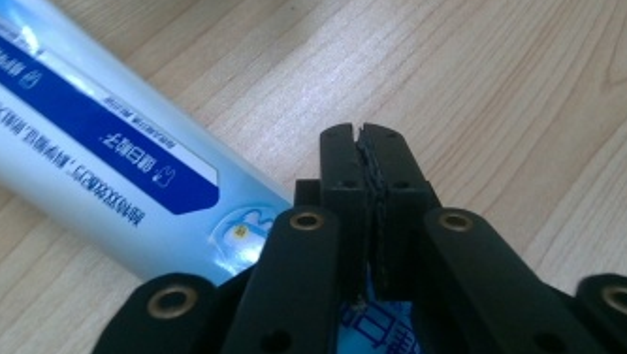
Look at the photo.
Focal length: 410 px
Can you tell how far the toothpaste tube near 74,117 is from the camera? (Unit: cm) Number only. 10.5
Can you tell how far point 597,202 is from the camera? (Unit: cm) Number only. 13.6
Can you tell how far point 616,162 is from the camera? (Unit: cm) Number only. 14.1
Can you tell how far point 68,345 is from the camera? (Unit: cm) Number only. 11.6
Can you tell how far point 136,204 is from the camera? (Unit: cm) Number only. 9.7
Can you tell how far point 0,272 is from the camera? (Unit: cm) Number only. 12.0
